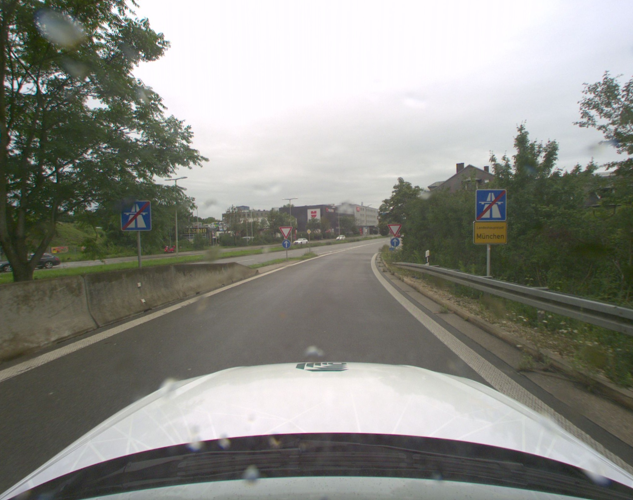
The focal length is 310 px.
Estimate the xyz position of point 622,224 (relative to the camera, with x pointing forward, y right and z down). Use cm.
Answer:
(676, 671, -56)

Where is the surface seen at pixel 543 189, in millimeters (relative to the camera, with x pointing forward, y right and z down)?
(10125, 7449, -1955)

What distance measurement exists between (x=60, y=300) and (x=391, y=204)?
2318 centimetres

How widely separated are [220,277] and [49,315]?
22.3 ft

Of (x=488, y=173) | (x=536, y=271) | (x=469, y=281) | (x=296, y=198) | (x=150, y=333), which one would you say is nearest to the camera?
(x=150, y=333)

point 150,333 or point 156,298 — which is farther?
point 156,298

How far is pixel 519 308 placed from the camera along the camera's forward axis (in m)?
6.07

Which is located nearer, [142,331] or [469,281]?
[142,331]

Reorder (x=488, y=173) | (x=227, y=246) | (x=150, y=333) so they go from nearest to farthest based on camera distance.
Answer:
(x=150, y=333) → (x=488, y=173) → (x=227, y=246)

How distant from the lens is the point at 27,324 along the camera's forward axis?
4.55 metres

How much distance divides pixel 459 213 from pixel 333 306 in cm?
898

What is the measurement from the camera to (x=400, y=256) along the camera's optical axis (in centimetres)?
1936

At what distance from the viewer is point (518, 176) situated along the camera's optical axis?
31.8ft

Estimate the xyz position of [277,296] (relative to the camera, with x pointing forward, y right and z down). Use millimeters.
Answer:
(9297, -1196, 1375)

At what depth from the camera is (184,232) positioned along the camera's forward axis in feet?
203

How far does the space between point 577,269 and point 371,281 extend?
6.55m

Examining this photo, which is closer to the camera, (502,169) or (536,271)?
(536,271)

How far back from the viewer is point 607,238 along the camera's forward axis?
303 inches

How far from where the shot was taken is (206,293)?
31.7 feet

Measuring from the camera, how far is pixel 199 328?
5659 millimetres

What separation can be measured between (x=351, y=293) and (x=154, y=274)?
556cm

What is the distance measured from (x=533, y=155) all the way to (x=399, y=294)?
232 inches

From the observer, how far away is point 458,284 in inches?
351
